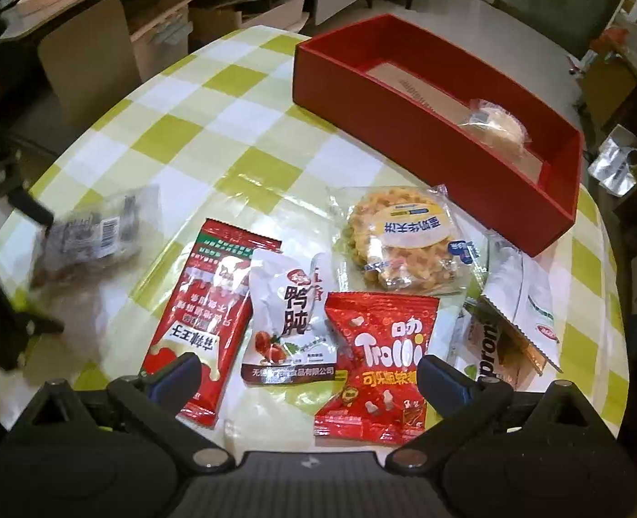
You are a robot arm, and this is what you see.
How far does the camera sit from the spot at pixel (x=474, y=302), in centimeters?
roughly 23.3 cm
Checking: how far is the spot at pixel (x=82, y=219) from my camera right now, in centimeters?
roughly 23.2 cm
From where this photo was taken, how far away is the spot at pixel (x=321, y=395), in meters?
roughly 0.211 m
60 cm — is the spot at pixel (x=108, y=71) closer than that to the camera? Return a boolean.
true
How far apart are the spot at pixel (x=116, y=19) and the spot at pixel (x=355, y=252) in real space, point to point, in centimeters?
roughly 36.9 cm
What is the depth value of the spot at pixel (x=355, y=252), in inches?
roughly 9.9 in
